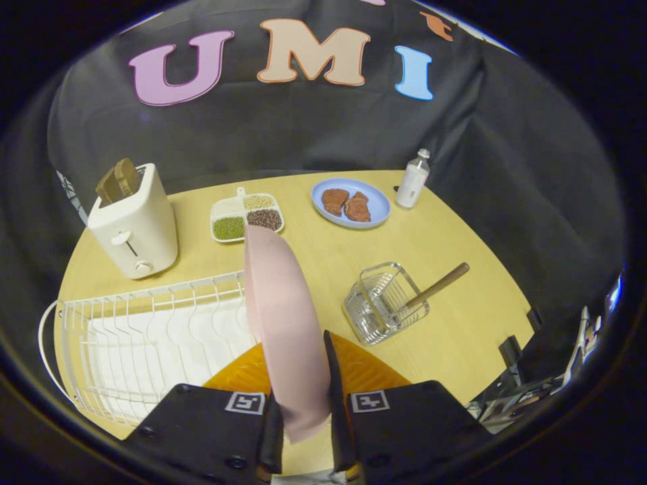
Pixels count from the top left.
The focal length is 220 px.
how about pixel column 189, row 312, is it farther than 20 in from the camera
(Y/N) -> N.
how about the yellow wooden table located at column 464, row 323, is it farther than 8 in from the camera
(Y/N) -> Y.
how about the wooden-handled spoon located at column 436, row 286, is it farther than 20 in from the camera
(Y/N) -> N.
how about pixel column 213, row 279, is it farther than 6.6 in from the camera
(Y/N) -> Y.
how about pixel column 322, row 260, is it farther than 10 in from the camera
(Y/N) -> Y.
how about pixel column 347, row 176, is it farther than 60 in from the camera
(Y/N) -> N.
